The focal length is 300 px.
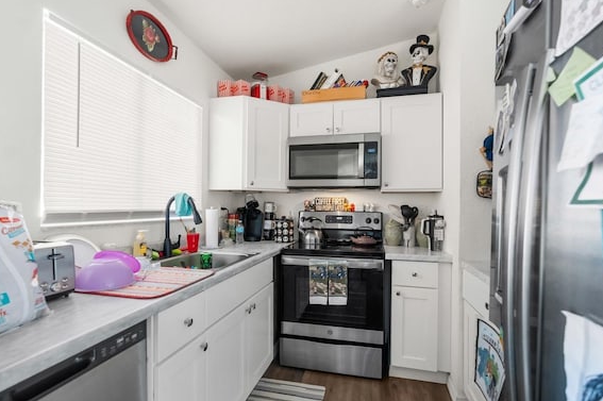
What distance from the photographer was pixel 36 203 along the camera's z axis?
1287mm

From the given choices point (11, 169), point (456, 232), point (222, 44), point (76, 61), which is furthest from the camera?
point (222, 44)

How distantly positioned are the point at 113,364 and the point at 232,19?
7.15 ft

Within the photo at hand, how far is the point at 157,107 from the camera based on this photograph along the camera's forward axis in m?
2.05

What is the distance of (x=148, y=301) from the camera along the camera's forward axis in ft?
3.41

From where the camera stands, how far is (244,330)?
5.81ft

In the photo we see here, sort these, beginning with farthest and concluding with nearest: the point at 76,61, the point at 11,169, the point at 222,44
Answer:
the point at 222,44, the point at 76,61, the point at 11,169

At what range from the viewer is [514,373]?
0.63 metres

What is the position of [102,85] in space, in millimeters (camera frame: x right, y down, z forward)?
(-1076, -620, 1622)

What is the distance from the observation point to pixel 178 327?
3.83ft

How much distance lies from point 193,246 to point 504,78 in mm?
1960

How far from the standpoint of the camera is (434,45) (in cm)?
271

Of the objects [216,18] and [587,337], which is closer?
[587,337]

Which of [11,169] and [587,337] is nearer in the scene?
[587,337]

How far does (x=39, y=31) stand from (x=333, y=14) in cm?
179

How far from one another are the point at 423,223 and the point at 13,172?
97.4 inches

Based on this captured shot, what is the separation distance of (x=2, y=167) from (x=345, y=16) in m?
2.25

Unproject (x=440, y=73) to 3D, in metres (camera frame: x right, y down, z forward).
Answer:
(1.16, -1.06, 2.57)

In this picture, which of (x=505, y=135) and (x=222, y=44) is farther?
(x=222, y=44)

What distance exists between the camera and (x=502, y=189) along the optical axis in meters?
0.79

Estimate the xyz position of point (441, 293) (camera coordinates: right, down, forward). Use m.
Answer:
(0.96, 0.64, 2.09)

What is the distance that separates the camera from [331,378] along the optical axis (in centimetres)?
218

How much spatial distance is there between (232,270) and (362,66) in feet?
7.67
